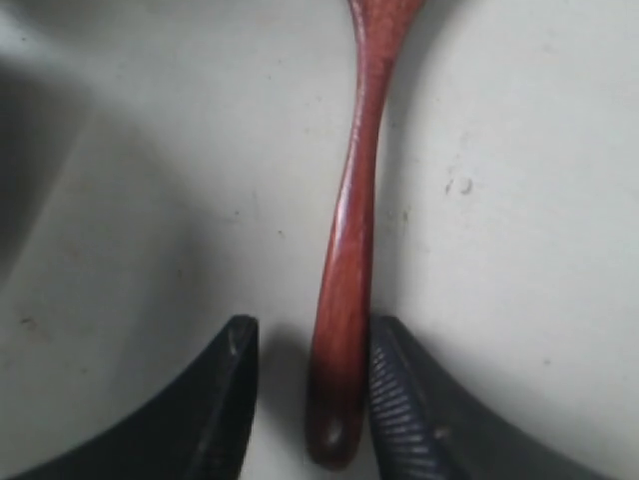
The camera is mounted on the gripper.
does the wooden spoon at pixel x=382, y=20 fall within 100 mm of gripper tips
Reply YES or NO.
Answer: YES
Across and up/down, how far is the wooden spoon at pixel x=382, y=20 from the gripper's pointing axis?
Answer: right 18 mm, up 75 mm
